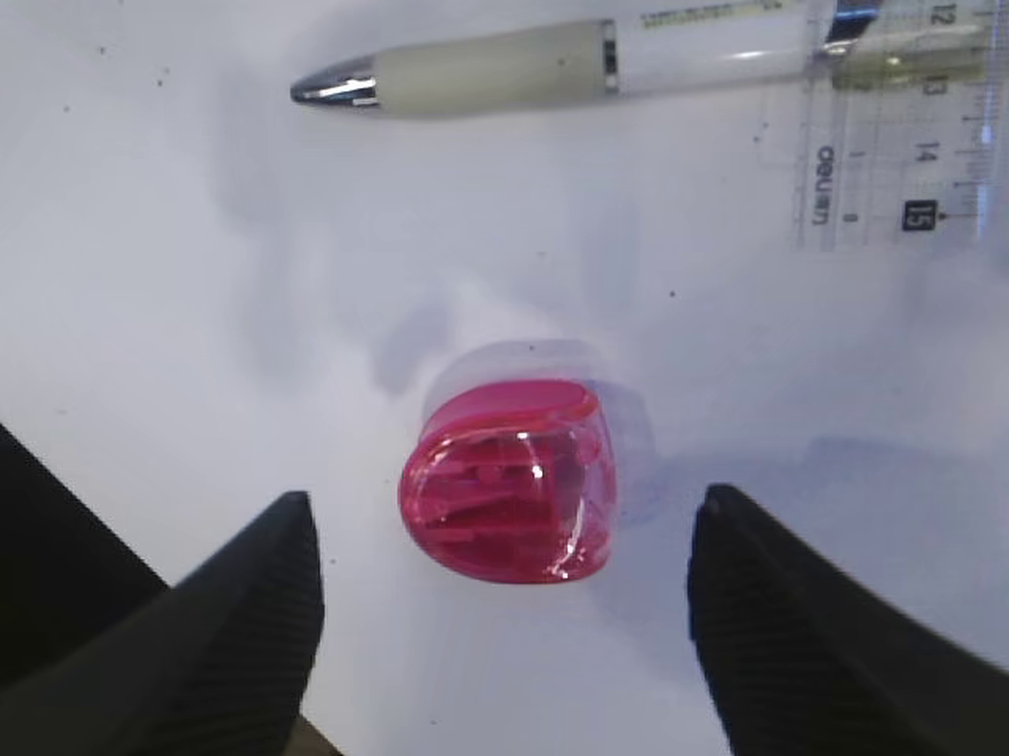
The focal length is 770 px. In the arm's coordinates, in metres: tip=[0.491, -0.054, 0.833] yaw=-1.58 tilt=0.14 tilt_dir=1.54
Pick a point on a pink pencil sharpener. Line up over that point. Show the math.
Pink pencil sharpener: pixel (514, 479)
Spot straight below the gripper: (514, 441)
Error right in the image ≈ 0.000 m
Error up in the image ≈ -0.008 m
Image right, in the arm's axes = (cos(yaw), sin(yaw)) = (cos(-1.58), sin(-1.58)) = (-0.009, -1.000)
Image up, in the arm's axes = (-sin(yaw), cos(yaw)) = (1.000, -0.009)
Move = error right × image right + error up × image up = 0.000 × (-0.009, -1.000) + (-0.008) × (1.000, -0.009) = (-0.008, 0.000) m
Target = tip + move = (0.491, -0.054) + (-0.008, 0.000) = (0.483, -0.054) m
Distance to move = √((-0.008)² + 0.000²) = 0.008 m
Lined up already (within 0.02 m)? 0.008 < 0.02, so yes
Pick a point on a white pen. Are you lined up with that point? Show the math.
White pen: pixel (554, 63)
Spot straight below the gripper: (514, 441)
Error right in the image ≈ 0.004 m
Error up in the image ≈ 0.063 m
Image right, in the arm's axes = (cos(yaw), sin(yaw)) = (cos(-1.58), sin(-1.58)) = (-0.009, -1.000)
Image up, in the arm's axes = (-sin(yaw), cos(yaw)) = (1.000, -0.009)
Move = error right × image right + error up × image up = 0.004 × (-0.009, -1.000) + 0.063 × (1.000, -0.009) = (0.063, -0.005) m
Target = tip + move = (0.491, -0.054) + (0.063, -0.005) = (0.554, -0.059) m
Distance to move = √(0.063² + (-0.005)²) = 0.063 m
Lined up (within 0.02 m)? 0.063 ≥ 0.02, so no
